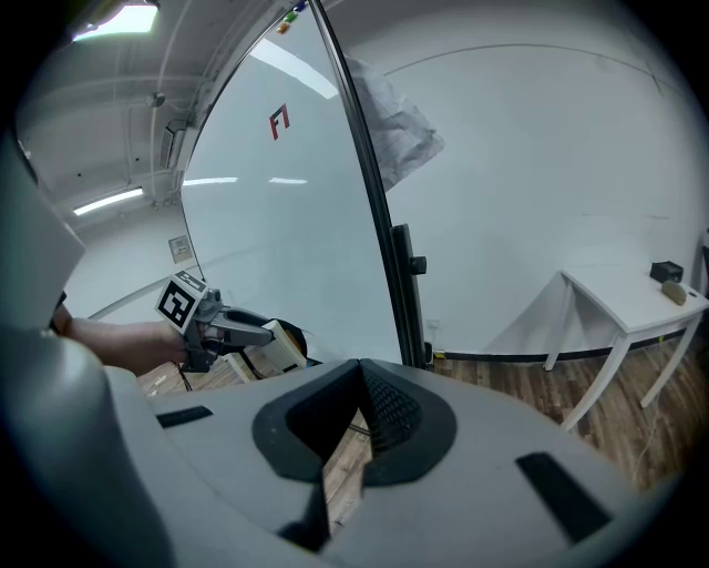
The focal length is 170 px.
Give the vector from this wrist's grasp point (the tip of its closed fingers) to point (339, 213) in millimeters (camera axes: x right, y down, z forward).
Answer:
(-21, -155, 136)

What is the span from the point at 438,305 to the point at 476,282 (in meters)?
0.307

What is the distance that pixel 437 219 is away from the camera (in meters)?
0.916

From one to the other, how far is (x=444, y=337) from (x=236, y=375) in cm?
223.9

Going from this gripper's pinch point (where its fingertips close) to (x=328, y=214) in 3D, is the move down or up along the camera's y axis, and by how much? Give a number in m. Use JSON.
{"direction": "up", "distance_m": 0.157}

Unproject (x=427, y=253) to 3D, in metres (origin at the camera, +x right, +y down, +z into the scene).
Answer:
(0.442, -0.173, 1.018)

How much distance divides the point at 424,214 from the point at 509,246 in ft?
1.790

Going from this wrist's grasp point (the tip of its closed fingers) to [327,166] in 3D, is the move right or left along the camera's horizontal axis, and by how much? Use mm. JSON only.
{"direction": "left", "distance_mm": 39}

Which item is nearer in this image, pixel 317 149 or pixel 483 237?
pixel 317 149

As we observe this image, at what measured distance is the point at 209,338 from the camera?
201 millimetres

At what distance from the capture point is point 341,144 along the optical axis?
0.197 metres

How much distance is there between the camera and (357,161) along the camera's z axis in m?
0.198

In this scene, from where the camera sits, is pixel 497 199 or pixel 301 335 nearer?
pixel 301 335

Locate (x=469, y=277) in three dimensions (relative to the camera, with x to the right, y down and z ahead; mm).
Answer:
(704, -17, 947)

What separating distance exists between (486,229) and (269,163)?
106.6 cm

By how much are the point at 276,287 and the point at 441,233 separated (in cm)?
94.1

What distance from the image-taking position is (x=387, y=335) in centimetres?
29.0

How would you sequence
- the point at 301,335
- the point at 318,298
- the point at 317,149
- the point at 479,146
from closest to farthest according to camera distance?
the point at 317,149 → the point at 301,335 → the point at 318,298 → the point at 479,146

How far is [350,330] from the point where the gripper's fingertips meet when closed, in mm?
230

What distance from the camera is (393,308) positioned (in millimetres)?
258

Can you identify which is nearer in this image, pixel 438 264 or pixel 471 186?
pixel 471 186

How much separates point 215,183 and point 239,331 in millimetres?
505

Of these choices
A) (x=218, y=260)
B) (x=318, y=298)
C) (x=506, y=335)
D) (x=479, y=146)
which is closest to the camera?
(x=318, y=298)

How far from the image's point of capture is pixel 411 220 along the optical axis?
3.240 feet

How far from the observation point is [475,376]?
100.1 centimetres

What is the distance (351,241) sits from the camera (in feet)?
0.825

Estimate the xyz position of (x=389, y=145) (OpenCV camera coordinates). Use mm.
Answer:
(44, -188, 195)
